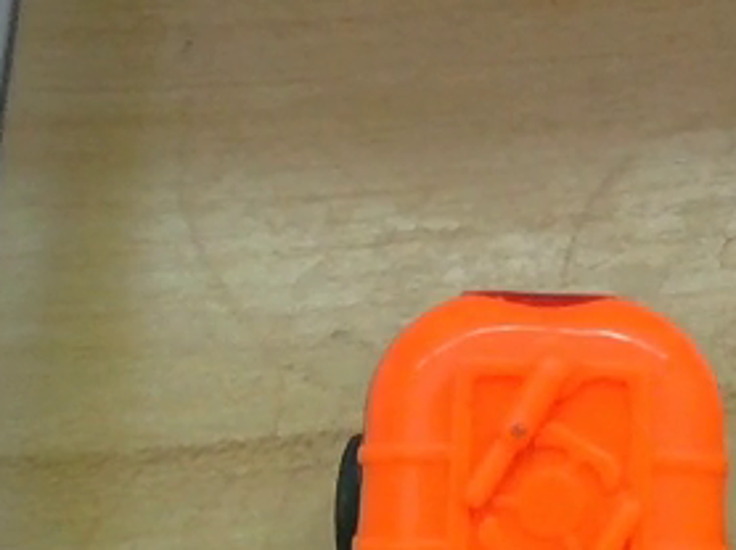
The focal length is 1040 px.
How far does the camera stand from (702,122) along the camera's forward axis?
4.80 inches

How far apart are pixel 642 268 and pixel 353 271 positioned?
1.28 inches

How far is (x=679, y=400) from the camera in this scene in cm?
6.8

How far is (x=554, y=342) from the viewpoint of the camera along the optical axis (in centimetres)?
7.0

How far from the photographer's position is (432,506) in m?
0.068

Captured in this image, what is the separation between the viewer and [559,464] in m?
0.068

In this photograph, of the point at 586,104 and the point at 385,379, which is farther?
the point at 586,104

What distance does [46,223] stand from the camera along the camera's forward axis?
0.408 ft

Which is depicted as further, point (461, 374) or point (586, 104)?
point (586, 104)

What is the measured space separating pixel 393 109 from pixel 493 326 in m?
0.061

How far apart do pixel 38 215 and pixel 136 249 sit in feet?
0.041

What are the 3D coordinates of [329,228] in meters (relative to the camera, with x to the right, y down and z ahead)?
(-0.004, -0.005, 0.120)

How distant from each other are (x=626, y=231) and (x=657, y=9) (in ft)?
0.107

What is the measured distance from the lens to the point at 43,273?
0.122 meters

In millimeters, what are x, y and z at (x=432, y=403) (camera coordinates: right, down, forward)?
(4, 9, 70)

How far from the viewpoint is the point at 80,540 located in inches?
4.26

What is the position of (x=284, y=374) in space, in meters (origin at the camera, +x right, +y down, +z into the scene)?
(-0.009, 0.011, 0.114)

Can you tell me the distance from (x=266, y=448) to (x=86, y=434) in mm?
19

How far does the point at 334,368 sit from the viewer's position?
0.113 metres
